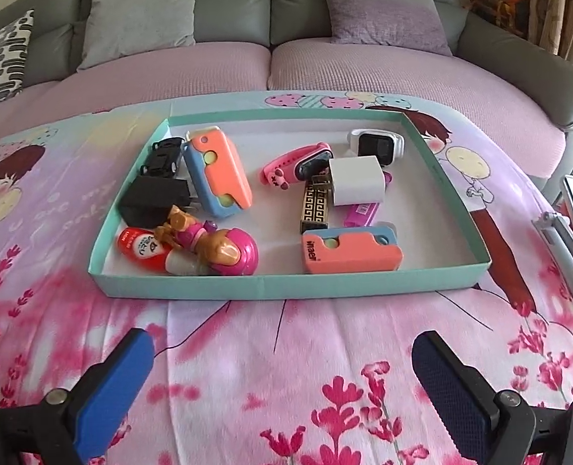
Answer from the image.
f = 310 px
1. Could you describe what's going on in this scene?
A shallow tray of small toys and gadgets sits on a table covered with a colorful floral and cartoon cloth. Two dark gripper fingers with blue inner surfaces reach in from the bottom of the view. Behind the table is a sofa with pink seats and grey cushions.
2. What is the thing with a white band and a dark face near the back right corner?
It looks like a white wristwatch with a black face.
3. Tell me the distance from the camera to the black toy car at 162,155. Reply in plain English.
About 28.8 centimetres.
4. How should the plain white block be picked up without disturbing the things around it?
Grip its sides and lift straight up
